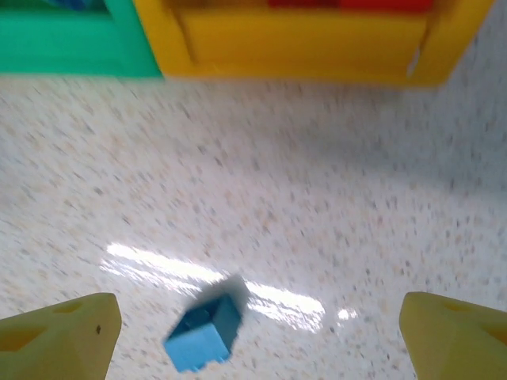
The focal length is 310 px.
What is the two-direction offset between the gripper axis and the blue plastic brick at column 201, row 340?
left by 2.9 cm, then down by 6.4 cm

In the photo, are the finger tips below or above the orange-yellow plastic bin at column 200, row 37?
below

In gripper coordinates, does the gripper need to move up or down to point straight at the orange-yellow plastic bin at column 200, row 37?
up

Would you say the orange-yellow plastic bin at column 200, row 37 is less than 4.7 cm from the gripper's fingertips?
no

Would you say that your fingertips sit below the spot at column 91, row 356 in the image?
no

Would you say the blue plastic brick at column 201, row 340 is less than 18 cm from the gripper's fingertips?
yes

